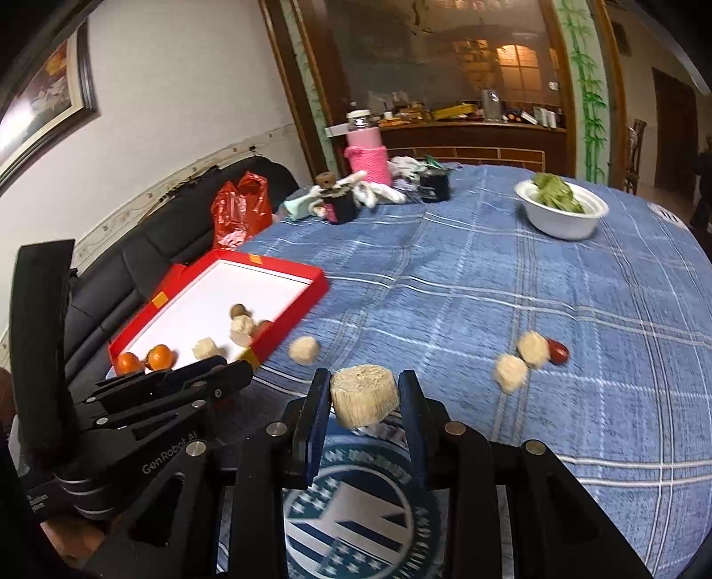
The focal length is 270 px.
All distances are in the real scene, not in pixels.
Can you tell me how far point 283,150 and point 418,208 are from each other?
1.64m

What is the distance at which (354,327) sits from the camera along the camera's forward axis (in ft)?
0.86

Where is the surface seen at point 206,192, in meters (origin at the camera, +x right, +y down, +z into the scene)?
(-0.787, -0.572, 1.124)

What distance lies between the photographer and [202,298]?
37.0 cm

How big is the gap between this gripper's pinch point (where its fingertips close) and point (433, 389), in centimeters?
9.1

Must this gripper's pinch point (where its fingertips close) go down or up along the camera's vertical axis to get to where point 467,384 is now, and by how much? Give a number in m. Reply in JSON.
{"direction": "down", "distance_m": 0.023}

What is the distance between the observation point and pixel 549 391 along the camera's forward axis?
0.17 m

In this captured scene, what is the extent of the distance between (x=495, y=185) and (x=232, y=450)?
575 millimetres

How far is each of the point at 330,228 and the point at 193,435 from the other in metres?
0.42

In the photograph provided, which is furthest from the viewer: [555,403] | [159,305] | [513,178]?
[513,178]

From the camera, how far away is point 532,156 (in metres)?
0.86

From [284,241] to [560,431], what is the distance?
1.515 ft

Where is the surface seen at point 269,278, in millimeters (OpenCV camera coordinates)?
(-132, -40, 368)

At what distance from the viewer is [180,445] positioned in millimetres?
81

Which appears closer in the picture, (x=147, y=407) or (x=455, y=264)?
(x=147, y=407)

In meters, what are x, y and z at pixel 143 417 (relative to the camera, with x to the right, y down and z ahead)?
(-0.102, 0.051, 0.088)

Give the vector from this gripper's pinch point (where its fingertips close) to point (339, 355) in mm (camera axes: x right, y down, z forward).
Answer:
(-23, 7, 114)

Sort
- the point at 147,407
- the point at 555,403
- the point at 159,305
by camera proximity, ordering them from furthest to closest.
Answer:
the point at 159,305 → the point at 555,403 → the point at 147,407

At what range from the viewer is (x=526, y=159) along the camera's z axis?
881 millimetres

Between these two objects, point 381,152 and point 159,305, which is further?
point 381,152

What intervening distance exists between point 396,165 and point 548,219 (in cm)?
39.5

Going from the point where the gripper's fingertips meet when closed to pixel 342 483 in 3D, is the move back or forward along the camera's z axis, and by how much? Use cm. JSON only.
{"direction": "forward", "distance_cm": 2.6}

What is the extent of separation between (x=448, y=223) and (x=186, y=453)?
405 millimetres

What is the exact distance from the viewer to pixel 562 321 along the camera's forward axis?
21.0 cm

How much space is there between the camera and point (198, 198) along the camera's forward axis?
1096 mm

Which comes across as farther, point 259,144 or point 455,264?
point 259,144

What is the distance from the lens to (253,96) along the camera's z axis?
4.242 feet
